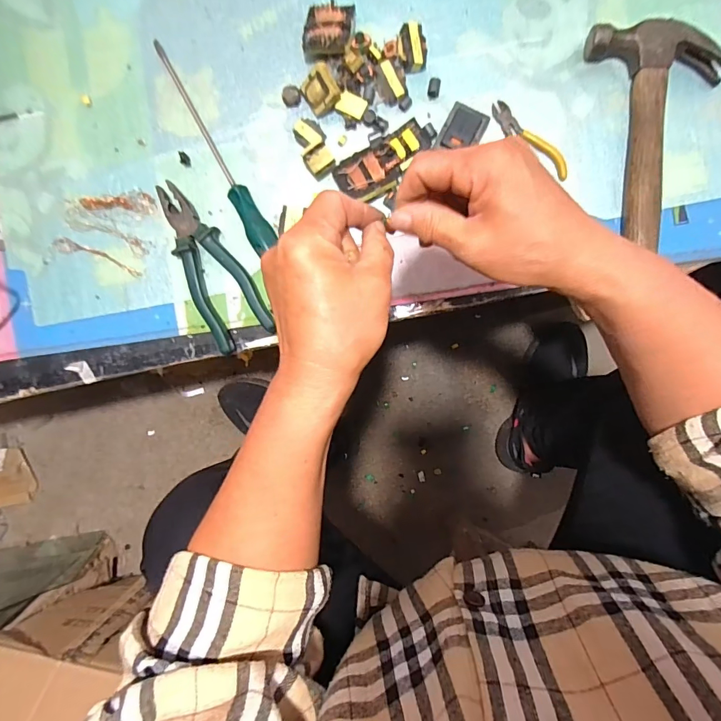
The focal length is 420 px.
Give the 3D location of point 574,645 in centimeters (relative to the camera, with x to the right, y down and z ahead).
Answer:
(11.4, 15.1, 22.2)

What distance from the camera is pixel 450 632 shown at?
0.24 meters

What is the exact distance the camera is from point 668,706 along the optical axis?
181 mm

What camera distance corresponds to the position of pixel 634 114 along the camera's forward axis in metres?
0.42

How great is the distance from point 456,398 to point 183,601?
581 millimetres

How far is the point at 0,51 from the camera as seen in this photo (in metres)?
0.50

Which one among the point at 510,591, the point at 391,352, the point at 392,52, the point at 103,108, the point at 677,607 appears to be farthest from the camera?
the point at 391,352

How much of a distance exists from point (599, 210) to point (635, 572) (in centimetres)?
34.6

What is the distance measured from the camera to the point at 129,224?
486 mm

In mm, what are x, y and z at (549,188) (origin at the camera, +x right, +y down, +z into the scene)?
(102, -93, 226)

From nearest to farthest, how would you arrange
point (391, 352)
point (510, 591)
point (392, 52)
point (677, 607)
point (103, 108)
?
point (677, 607) → point (510, 591) → point (392, 52) → point (103, 108) → point (391, 352)

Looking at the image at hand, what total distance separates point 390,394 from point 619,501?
43.6cm

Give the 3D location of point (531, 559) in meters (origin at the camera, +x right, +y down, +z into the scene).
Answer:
(0.119, 0.138, 0.291)

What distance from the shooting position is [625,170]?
1.413 ft

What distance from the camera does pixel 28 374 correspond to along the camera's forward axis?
518 millimetres

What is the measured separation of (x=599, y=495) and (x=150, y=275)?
52.4cm

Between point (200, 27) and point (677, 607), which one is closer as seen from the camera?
point (677, 607)

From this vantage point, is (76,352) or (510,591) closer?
(510,591)

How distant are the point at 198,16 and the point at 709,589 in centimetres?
68.3

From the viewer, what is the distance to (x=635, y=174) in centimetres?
41.4

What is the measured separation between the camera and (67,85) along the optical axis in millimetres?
490

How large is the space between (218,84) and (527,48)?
0.34 m

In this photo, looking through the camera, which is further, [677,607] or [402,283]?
[402,283]
